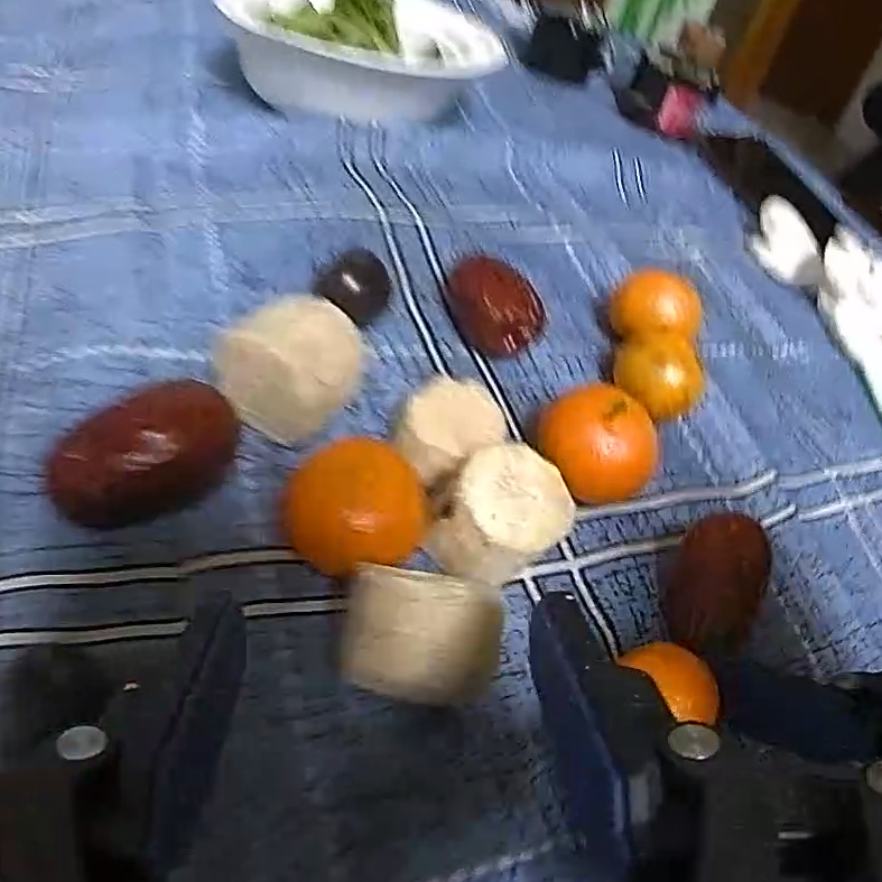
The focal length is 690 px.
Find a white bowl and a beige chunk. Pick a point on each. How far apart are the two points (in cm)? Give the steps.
White bowl: at (314, 75), depth ≈ 28.3 cm
Beige chunk: at (289, 364), depth ≈ 17.3 cm
Offset in the image plane ≈ 14.4 cm
Depth offset = 28.3 - 17.3 = 11.0 cm
Distance = sqrt(offset in the image plane^2 + depth offset^2) = sqrt(14.4^2 + 11.0^2) = 18.1 cm
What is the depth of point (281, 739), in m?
0.139
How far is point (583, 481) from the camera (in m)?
0.189
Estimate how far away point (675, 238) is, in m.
0.334
